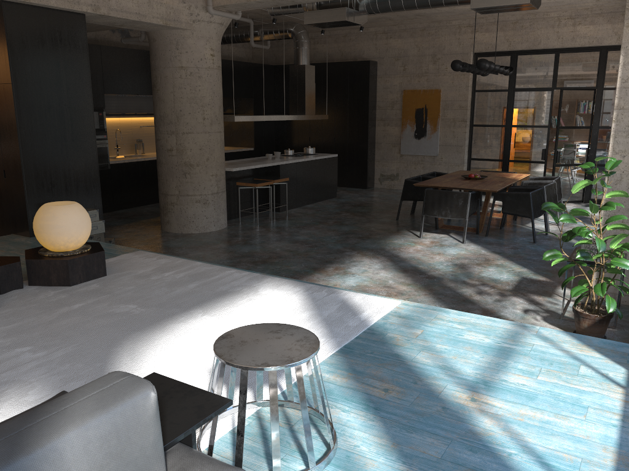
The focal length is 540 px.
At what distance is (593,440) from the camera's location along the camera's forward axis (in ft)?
8.00

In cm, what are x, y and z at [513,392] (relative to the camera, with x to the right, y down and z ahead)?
(104, 82, 285)

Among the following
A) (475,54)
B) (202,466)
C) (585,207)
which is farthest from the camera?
(475,54)

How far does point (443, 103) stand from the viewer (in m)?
12.3

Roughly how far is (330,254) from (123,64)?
5.87 meters

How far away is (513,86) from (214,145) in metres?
6.89

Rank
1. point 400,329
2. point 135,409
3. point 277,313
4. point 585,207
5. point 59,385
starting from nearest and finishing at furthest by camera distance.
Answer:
point 135,409, point 59,385, point 400,329, point 277,313, point 585,207

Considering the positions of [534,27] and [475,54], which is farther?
[475,54]

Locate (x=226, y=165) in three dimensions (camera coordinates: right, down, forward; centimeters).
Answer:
(-151, -120, 941)

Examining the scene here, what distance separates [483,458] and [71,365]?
89.8 inches

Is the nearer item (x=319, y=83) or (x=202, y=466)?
(x=202, y=466)

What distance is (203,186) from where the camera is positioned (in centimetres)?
846

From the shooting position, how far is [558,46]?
35.8 feet

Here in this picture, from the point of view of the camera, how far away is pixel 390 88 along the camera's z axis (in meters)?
12.9

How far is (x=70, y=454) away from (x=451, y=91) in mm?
12081

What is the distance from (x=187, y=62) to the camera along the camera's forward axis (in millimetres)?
7992

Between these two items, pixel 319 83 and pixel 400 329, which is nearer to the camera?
pixel 400 329

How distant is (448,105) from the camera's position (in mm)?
12287

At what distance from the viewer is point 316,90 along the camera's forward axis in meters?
13.5

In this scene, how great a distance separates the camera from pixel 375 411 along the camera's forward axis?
2.67m

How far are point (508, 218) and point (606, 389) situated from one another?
23.8ft

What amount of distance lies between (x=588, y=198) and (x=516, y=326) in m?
8.87

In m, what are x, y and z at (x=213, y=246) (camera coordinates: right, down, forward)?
(-1.44, 0.15, 7.75)
